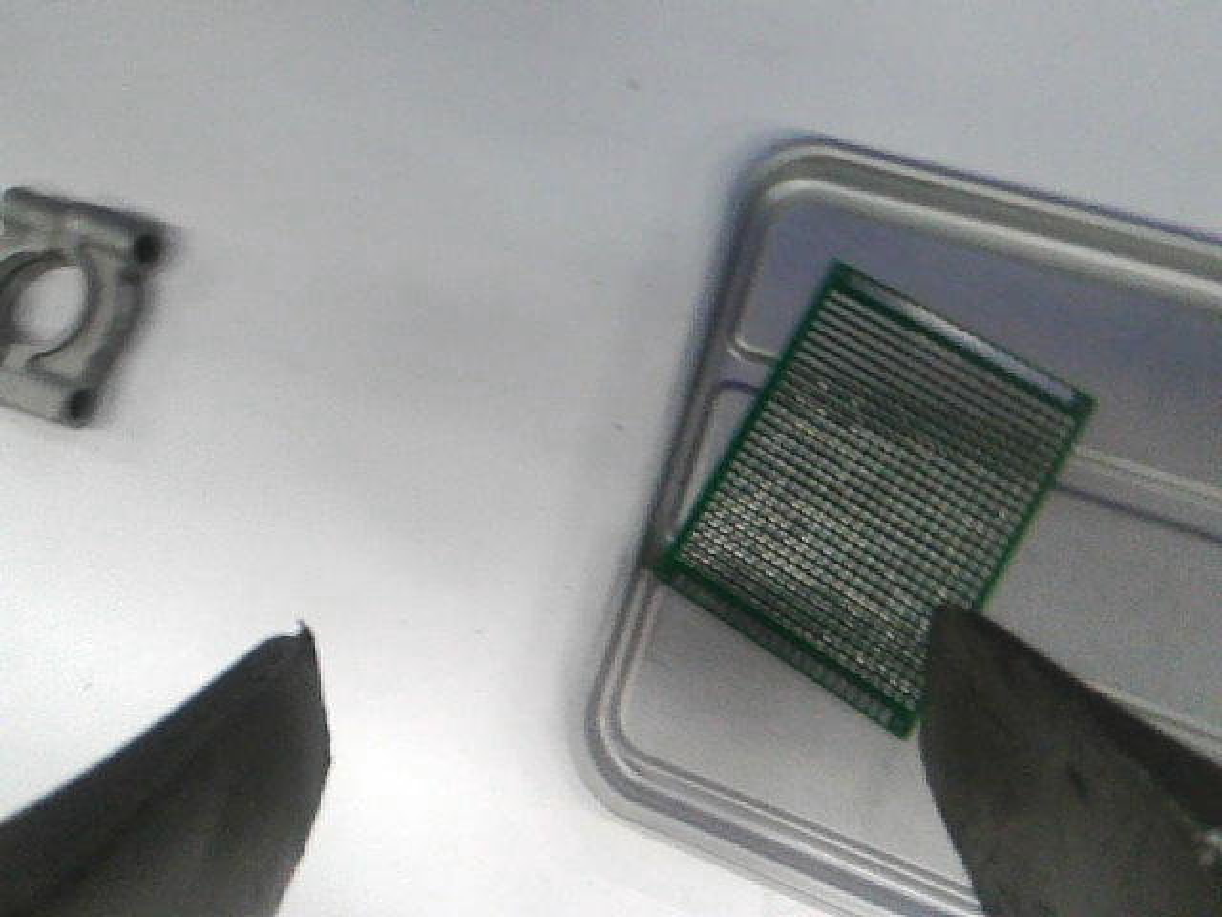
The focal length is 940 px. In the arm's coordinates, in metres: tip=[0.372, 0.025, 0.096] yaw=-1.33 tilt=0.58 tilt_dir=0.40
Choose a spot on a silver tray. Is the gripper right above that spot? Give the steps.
Silver tray: at (718, 749)
Going straight down, the gripper lands at: (669, 672)
Offset right in the picture: about 0.010 m
Offset up in the picture: about -0.016 m
Picture right, in the arm's axes = (cos(yaw), sin(yaw)) = (cos(-1.33), sin(-1.33)) = (0.238, -0.971)
Picture up, in the arm's axes = (-sin(yaw), cos(yaw)) = (0.971, 0.238)
Move = offset right * picture right + offset up * picture up = 0.010 * (0.238, -0.971) + (-0.016) * (0.971, 0.238) = (-0.013, -0.014) m
New position = tip + move = (0.372, 0.025) + (-0.013, -0.014) = (0.359, 0.011) m
Length of the move = sqrt((-0.013)^2 + (-0.014)^2) = 0.019 m
Lined up (within 0.02 m)? 0.019 < 0.02, so yes
